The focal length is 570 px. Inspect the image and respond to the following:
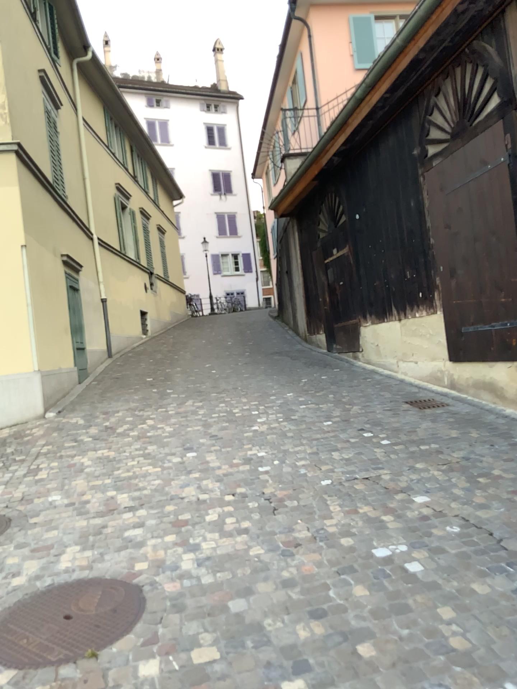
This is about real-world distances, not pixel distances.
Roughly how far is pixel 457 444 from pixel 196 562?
271 cm

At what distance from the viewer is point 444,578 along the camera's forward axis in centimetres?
281

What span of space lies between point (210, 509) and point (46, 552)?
1.08 m

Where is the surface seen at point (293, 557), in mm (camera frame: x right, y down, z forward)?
(187, 1182, 3148)

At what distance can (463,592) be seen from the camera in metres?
2.68

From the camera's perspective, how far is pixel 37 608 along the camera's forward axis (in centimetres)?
284

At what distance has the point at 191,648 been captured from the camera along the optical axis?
2414 millimetres

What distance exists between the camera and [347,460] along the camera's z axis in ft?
15.7

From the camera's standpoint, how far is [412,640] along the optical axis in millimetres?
2361

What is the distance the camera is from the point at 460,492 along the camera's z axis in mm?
3828

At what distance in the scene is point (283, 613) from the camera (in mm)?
2621

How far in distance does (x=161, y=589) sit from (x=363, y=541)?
1.15 metres

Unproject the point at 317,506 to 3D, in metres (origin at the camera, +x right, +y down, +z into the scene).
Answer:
(0.39, 1.10, 3.84)

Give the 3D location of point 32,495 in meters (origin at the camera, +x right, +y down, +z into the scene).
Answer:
(-1.84, 1.23, 4.62)

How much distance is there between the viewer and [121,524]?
12.5 feet
